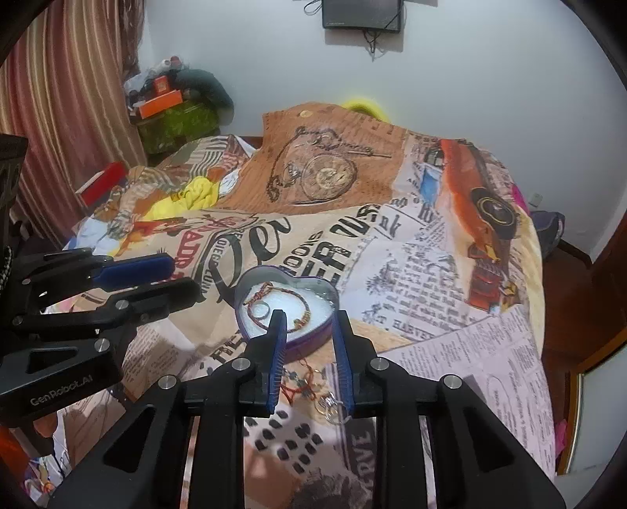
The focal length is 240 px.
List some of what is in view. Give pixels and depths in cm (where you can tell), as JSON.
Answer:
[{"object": "white wall", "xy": [274, 59], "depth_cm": 106.9}, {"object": "ring", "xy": [260, 310]}]

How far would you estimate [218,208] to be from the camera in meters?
0.556

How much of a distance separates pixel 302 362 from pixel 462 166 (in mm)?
642

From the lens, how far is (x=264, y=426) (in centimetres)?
15.7

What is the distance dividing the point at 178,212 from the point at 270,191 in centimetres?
22.3

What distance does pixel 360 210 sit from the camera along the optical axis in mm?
387

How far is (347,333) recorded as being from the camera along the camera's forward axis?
98mm

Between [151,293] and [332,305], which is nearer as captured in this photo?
[151,293]

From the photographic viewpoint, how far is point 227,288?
0.289 metres

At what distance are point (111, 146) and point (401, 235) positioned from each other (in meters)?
1.876

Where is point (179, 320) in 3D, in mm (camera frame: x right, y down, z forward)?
(-143, 70, 242)

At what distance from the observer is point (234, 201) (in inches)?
22.49

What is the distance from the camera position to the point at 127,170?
3.039 feet

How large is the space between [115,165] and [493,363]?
4.768 feet

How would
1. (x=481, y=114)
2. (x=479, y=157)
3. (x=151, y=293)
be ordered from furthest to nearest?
(x=481, y=114) > (x=479, y=157) > (x=151, y=293)

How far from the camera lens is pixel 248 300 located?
22.8cm

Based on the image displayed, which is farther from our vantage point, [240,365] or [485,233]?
[485,233]

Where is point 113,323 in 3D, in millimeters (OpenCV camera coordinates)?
(-81, 27, 75)
